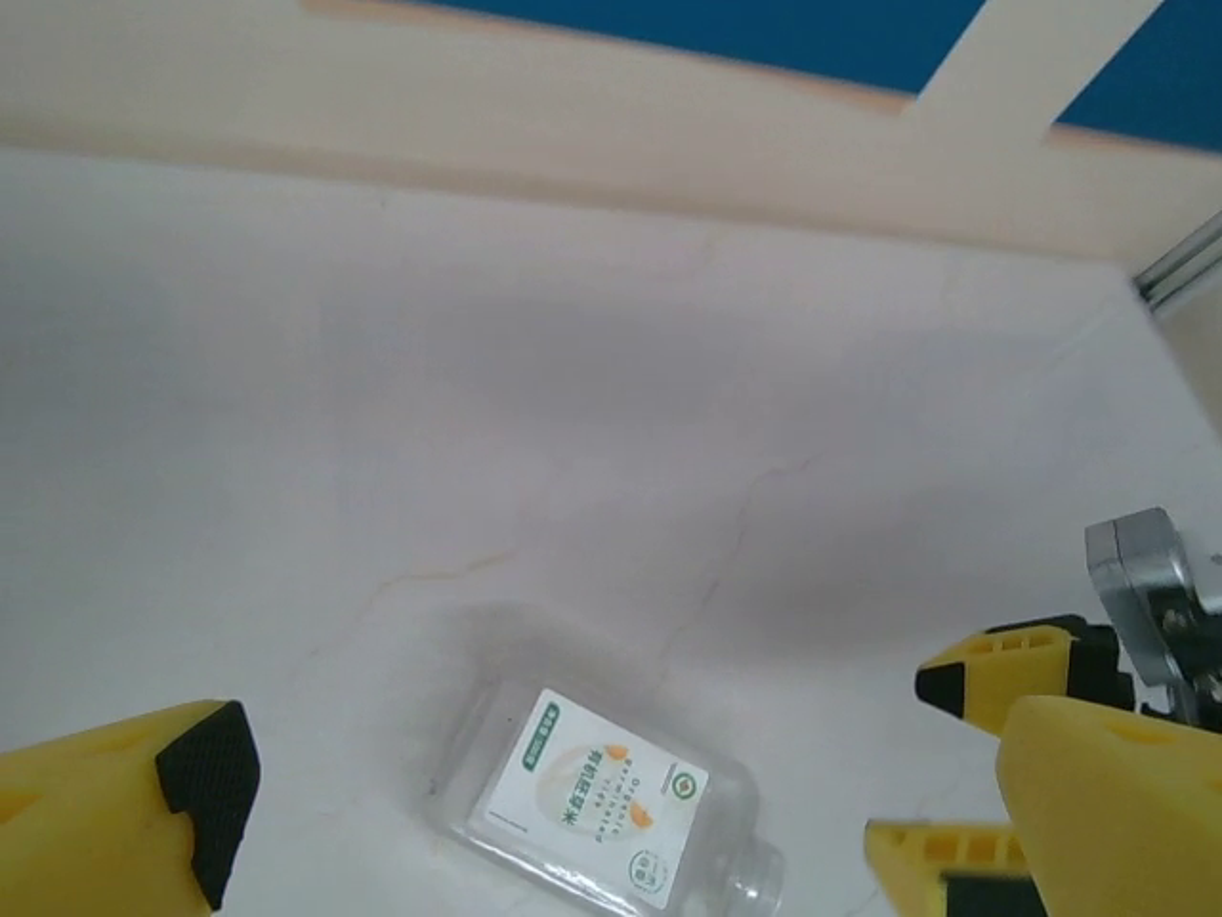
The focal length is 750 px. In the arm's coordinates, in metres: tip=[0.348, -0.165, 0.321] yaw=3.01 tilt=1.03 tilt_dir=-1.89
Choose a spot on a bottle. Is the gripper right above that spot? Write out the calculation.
Bottle: at (617, 816)
Going straight down, the gripper lands at: (427, 871)
Offset right in the picture ~ 0.074 m
Offset up in the picture ~ 0.020 m
Picture right, in the arm's axes = (cos(yaw), sin(yaw)) = (cos(3.01), sin(3.01)) = (-0.991, 0.131)
Picture up, in the arm's axes = (-sin(yaw), cos(yaw)) = (-0.131, -0.991)
Move = offset right * picture right + offset up * picture up = 0.074 * (-0.991, 0.131) + 0.020 * (-0.131, -0.991) = (-0.076, -0.010) m
Goal = tip + move = (0.348, -0.165) + (-0.076, -0.010) = (0.272, -0.175) m
Length of the move = sqrt((-0.076)**2 + (-0.010)**2) = 0.077 m
Lined up (within 0.02 m)? 0.077 >= 0.02, so no
